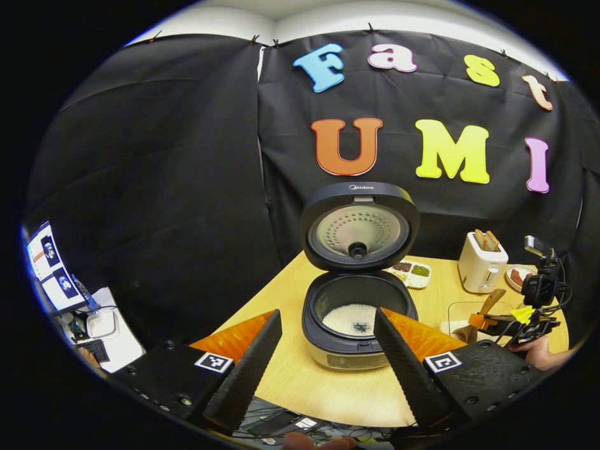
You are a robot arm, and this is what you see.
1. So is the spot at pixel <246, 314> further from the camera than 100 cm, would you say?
no
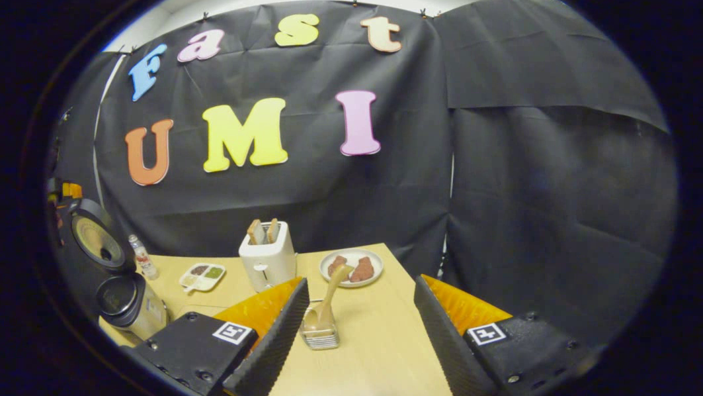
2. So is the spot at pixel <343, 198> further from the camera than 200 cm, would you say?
no
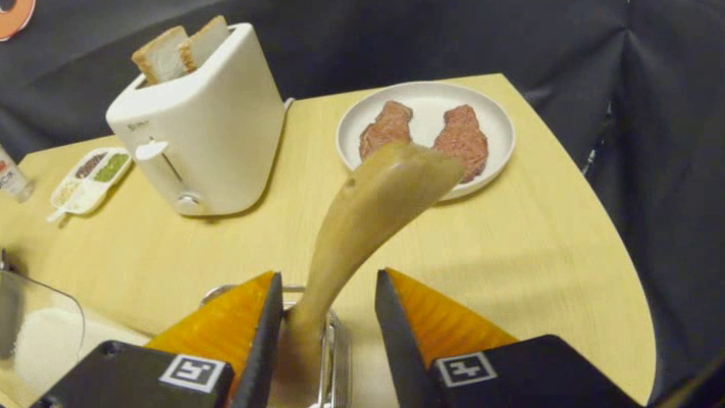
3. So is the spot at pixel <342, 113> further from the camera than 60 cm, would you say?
no
